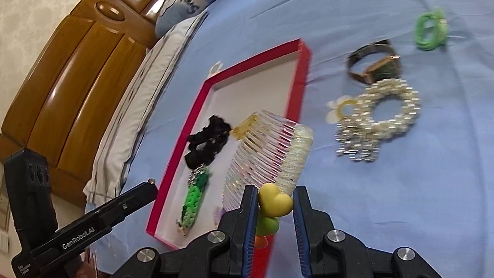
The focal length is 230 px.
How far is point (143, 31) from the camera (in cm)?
98.7
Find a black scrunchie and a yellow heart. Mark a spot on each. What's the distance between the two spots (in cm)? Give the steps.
Black scrunchie: at (207, 142), depth: about 31.1 cm
Yellow heart: at (275, 204), depth: about 11.7 cm
Gap in the image plane: about 9.3 cm
Depth gap = 31.1 - 11.7 = 19.4 cm
Total distance = sqrt(gap in the image plane^2 + depth gap^2) = sqrt(9.3^2 + 19.4^2) = 21.5 cm
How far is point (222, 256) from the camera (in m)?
0.070
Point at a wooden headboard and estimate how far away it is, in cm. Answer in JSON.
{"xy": [92, 86], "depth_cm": 79.0}
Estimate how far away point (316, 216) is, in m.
0.090
